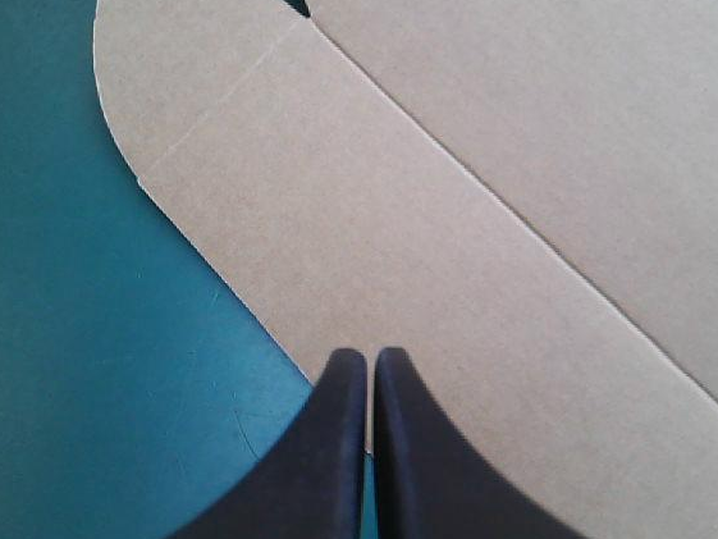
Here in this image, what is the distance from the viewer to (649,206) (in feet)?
0.807

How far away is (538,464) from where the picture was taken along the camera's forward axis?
0.225 meters

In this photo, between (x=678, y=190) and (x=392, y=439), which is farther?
(x=678, y=190)

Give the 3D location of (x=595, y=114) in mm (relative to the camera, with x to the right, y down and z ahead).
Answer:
(98, -64, 258)

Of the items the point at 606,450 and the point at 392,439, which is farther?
the point at 606,450

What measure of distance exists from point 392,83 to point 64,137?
0.140 meters

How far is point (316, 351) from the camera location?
0.239m

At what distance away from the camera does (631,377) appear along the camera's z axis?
23.0 centimetres

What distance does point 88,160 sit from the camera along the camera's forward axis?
260 mm

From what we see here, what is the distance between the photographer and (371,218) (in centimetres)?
25.4

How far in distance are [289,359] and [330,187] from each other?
0.071 m

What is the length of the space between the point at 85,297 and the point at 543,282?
0.175m

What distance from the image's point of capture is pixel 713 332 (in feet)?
0.764

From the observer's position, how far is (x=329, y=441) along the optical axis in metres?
0.087

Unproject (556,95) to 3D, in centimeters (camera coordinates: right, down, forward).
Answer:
(8.3, -7.3, 26.2)

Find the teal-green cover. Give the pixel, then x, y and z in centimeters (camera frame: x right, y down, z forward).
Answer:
(53,336), at (-11.5, 2.5, 24.2)

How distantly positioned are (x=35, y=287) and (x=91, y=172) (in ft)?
0.166
